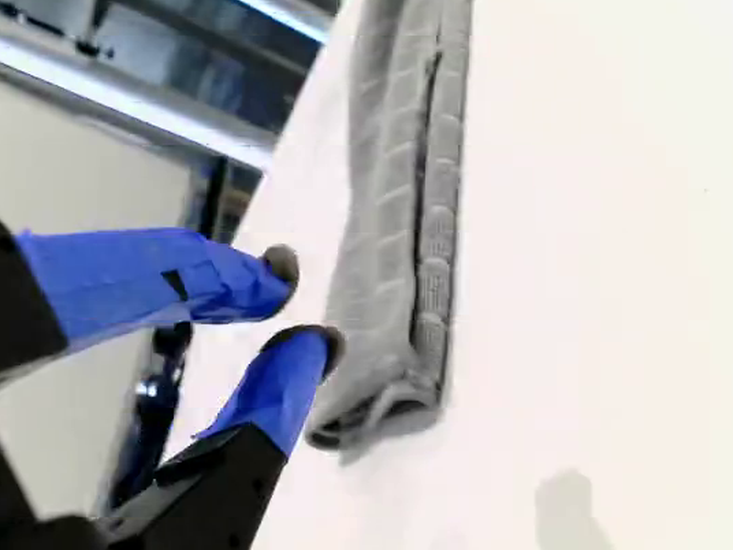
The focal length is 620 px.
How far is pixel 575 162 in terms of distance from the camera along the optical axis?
0.226m

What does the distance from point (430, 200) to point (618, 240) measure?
4.76 inches

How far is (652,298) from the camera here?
0.566 feet

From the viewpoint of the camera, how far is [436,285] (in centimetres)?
27.5

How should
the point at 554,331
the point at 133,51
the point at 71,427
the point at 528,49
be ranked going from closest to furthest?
the point at 554,331 → the point at 528,49 → the point at 71,427 → the point at 133,51

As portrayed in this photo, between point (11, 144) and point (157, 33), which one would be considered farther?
point (157, 33)

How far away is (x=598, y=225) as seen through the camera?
0.204 metres

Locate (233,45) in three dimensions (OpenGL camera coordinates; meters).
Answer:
(-0.495, 0.850, -2.300)

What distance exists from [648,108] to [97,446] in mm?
801

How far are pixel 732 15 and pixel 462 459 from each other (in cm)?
16.6

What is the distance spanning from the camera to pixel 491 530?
0.659ft

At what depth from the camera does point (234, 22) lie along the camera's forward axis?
2258 millimetres

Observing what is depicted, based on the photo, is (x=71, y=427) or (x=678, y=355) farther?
(x=71, y=427)

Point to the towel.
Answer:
(400, 223)

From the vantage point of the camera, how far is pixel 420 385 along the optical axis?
0.254 meters

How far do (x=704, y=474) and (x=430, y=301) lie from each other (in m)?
0.142

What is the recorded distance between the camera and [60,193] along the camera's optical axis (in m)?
0.897

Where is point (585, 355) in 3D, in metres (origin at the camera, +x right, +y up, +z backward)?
(0.067, -0.024, -0.188)
